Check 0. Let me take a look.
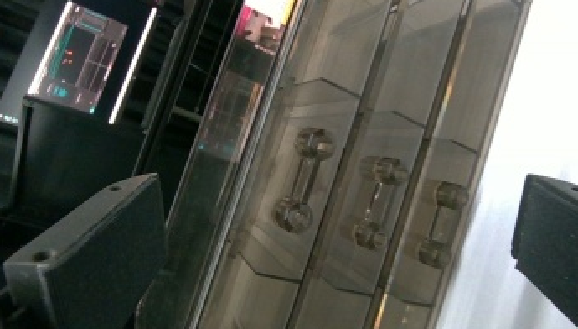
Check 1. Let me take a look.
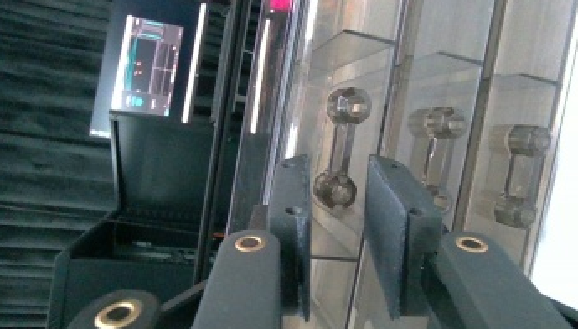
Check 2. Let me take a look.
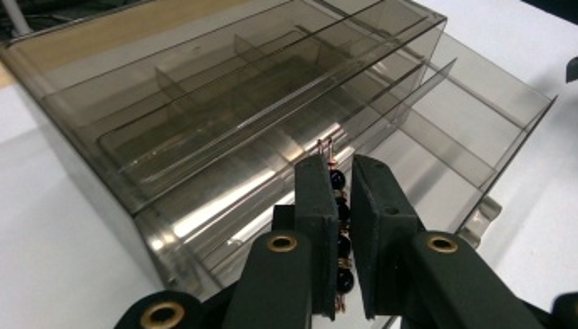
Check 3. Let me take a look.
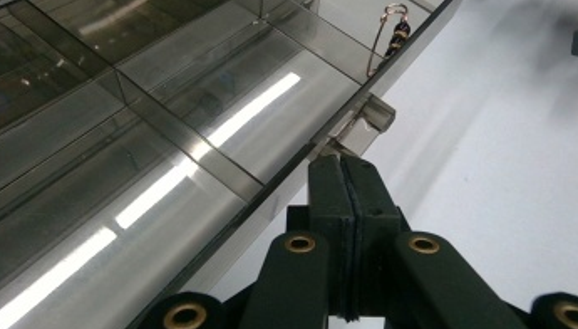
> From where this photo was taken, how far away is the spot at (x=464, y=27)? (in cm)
30.0
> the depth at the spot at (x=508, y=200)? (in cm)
20.8
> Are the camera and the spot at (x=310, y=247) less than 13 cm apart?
yes
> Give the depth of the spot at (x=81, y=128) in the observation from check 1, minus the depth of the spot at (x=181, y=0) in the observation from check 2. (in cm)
145.4
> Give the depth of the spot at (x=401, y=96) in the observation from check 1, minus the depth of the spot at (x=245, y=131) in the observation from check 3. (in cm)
-12.7
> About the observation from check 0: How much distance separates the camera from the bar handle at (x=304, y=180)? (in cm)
12.4
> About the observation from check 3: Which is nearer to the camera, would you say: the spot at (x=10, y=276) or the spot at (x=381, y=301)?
spot at (x=381, y=301)
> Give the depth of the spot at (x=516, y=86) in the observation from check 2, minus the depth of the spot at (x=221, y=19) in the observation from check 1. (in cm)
-137.5
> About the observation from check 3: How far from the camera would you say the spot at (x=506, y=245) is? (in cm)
19.1
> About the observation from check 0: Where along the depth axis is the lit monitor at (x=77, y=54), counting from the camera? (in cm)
139.6
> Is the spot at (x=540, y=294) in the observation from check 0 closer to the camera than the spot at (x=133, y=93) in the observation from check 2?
yes
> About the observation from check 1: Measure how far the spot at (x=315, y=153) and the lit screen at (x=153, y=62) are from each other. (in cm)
156.4
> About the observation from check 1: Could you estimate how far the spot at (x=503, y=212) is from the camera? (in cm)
12.4
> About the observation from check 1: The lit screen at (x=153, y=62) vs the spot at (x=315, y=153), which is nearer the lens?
spot at (x=315, y=153)
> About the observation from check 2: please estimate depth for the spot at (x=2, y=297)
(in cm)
21.0
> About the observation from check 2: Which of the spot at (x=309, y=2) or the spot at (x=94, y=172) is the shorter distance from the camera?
spot at (x=94, y=172)
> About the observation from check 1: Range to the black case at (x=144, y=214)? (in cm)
147.9
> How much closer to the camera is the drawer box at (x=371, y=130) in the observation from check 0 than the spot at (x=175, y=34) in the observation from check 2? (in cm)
12.0
